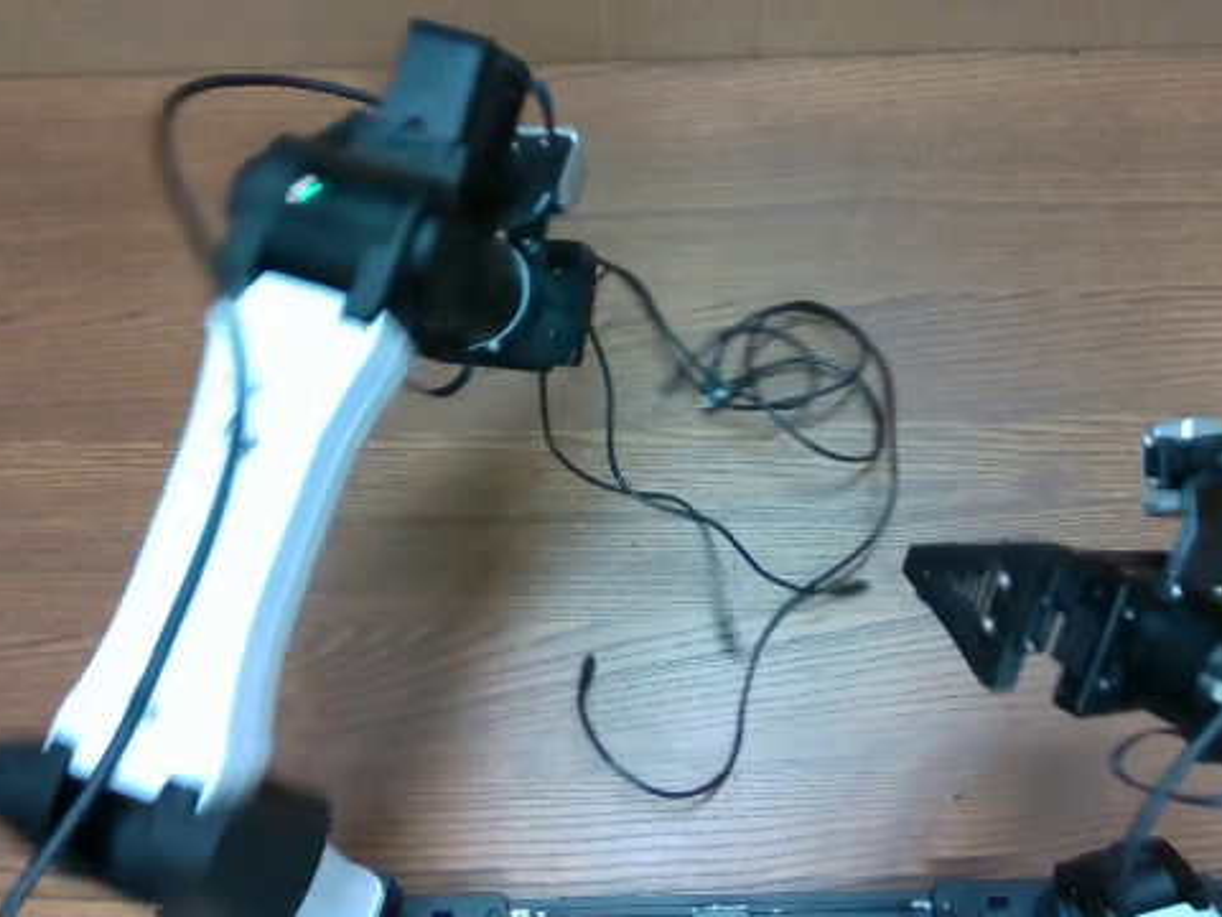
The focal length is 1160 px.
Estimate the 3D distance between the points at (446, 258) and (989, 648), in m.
0.28
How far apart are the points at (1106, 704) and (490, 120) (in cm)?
36.9
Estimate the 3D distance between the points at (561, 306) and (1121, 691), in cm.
32.2
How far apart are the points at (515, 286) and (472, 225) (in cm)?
9.5
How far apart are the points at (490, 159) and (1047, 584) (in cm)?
30.3
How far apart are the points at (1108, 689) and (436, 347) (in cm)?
37.0
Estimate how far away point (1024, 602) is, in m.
0.48
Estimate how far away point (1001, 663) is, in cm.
48.7
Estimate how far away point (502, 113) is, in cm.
52.1
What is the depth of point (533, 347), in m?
0.60
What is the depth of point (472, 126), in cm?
50.9
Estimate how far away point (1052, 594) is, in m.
0.48
